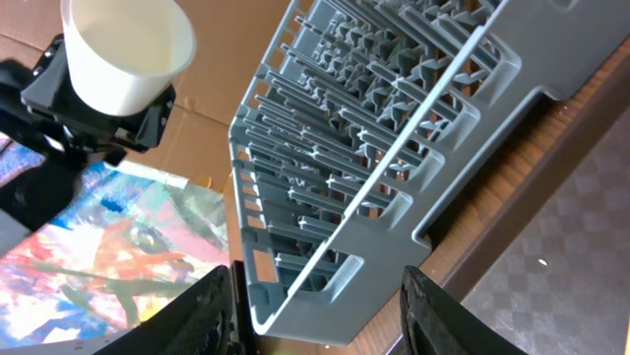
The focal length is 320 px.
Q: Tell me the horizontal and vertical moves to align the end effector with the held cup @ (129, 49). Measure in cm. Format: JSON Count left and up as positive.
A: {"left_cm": 12.2, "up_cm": 6.0}
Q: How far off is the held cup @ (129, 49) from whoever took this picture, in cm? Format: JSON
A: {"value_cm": 21.0}
